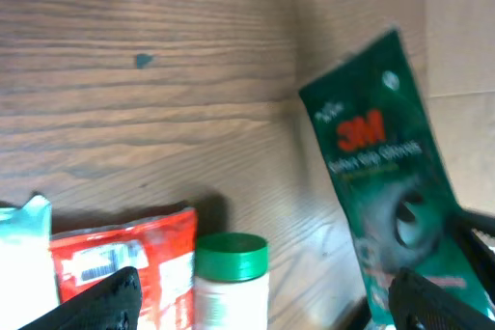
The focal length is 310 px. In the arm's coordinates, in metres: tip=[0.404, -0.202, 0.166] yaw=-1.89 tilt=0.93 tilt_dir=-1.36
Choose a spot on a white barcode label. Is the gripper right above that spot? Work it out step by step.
White barcode label: at (176, 268)
Spot straight below the gripper: (65, 215)
Gap right in the picture ≈ 0.066 m
Gap up in the picture ≈ -0.046 m
Picture right, in the arm's axes = (cos(yaw), sin(yaw)) = (cos(-1.89), sin(-1.89)) = (-0.314, -0.949)
Picture up, in the arm's axes = (-sin(yaw), cos(yaw)) = (0.949, -0.314)
Move = gap right × picture right + gap up × picture up = 0.066 × (-0.314, -0.949) + (-0.046) × (0.949, -0.314) = (-0.064, -0.048) m
Target = tip + move = (0.404, -0.202) + (-0.064, -0.048) = (0.340, -0.250) m
Length of the move = √((-0.064)² + (-0.048)²) = 0.080 m
Lined up (within 0.02 m)? 0.080 ≥ 0.02, so no
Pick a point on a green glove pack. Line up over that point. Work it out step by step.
Green glove pack: at (362, 100)
Spot straight below the gripper: (65, 215)
Gap right in the picture ≈ 0.226 m
Gap up in the picture ≈ 0.098 m
Picture right, in the arm's axes = (cos(yaw), sin(yaw)) = (cos(-1.89), sin(-1.89)) = (-0.314, -0.949)
Picture up, in the arm's axes = (-sin(yaw), cos(yaw)) = (0.949, -0.314)
Move = gap right × picture right + gap up × picture up = 0.226 × (-0.314, -0.949) + 0.098 × (0.949, -0.314) = (0.022, -0.245) m
Target = tip + move = (0.404, -0.202) + (0.022, -0.245) = (0.426, -0.447) m
Length of the move = √(0.022² + (-0.245)²) = 0.246 m
Already lined up (within 0.02 m)? 0.246 ≥ 0.02, so no
